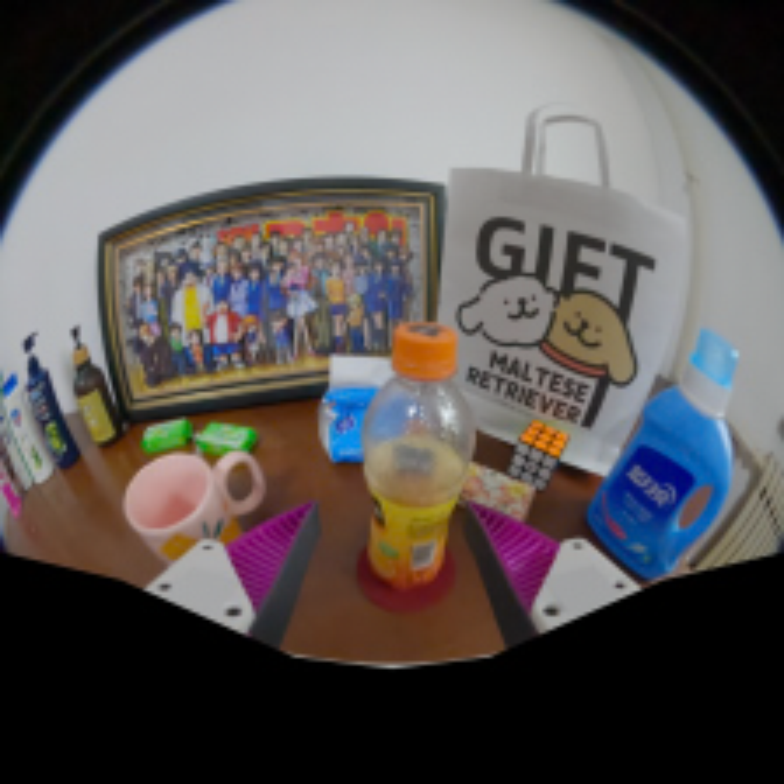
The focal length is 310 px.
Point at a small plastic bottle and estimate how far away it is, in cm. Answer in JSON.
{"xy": [418, 432], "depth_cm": 14.8}
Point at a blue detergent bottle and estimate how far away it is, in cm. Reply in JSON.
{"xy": [624, 509], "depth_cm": 22.1}
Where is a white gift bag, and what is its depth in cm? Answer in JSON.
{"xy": [565, 299], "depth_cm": 29.2}
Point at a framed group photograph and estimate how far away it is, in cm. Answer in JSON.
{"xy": [246, 295], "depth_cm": 41.3}
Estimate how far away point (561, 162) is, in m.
0.486
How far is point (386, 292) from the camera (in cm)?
48.3
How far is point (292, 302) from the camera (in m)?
0.440
